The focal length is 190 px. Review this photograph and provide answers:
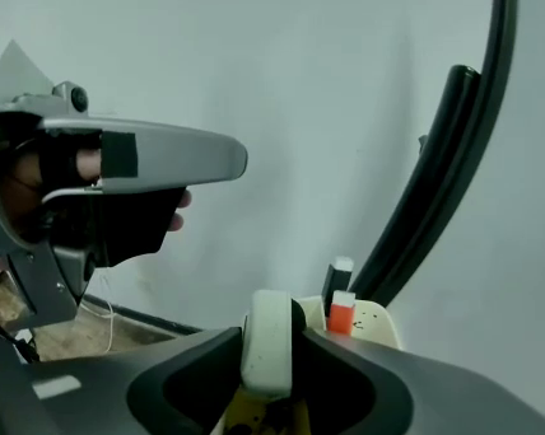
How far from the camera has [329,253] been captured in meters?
0.546

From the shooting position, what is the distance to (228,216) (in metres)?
0.520

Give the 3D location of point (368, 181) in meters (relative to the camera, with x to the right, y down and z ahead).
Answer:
(0.243, -0.096, 0.455)

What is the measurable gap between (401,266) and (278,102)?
1.344ft

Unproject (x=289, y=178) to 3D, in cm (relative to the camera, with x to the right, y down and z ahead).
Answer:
(4.2, -9.6, 46.8)

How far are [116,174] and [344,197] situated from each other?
483 mm

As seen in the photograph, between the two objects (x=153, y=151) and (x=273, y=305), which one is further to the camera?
(x=273, y=305)

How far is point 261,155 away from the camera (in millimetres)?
449

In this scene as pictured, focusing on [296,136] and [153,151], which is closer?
[153,151]

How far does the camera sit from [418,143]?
397 mm

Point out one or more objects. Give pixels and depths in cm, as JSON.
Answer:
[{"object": "eraser", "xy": [268, 327], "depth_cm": 8.9}, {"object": "red-capped marker", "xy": [340, 317], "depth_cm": 10.8}]

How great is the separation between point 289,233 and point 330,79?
15.36 inches

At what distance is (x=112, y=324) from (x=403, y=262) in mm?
1222

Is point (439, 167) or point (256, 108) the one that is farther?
point (256, 108)

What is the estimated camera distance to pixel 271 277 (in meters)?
0.599

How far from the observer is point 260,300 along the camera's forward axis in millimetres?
99

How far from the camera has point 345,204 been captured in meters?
0.486

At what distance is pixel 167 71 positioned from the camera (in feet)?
1.210
